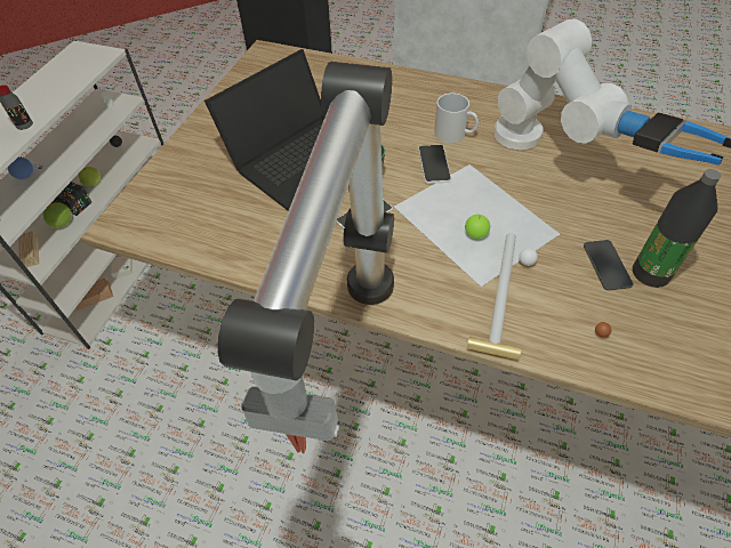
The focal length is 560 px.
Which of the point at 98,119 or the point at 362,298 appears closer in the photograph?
the point at 362,298

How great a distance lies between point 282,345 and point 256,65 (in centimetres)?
153.3

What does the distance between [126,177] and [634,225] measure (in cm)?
163.5

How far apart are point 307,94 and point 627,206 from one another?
3.093ft

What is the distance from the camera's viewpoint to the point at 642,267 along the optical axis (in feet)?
4.226

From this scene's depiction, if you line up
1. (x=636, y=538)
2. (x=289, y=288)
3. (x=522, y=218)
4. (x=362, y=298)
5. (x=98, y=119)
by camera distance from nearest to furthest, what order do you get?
(x=289, y=288)
(x=362, y=298)
(x=522, y=218)
(x=636, y=538)
(x=98, y=119)

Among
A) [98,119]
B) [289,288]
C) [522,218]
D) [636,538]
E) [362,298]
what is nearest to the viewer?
[289,288]

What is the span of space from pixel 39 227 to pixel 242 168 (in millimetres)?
778

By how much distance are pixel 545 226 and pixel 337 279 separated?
549 mm

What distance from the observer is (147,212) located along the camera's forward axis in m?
1.488

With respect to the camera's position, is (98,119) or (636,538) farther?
(98,119)

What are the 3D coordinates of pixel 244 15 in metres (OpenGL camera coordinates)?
(-0.501, 1.076, -2.322)

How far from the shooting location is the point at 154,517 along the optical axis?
162.2 cm

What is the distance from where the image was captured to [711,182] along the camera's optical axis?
1081 mm

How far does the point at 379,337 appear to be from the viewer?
1.978 m

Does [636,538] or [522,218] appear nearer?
[522,218]

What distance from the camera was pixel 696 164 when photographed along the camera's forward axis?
1.555 metres

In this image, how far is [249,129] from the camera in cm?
155.2

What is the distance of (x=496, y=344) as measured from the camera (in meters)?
1.187

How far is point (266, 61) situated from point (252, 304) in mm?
1494

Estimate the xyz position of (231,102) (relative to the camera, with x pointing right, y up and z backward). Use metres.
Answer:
(-0.359, 0.460, -1.494)

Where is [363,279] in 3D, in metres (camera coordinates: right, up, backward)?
(-0.004, -0.012, -1.253)

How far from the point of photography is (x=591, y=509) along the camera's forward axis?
160.8 cm
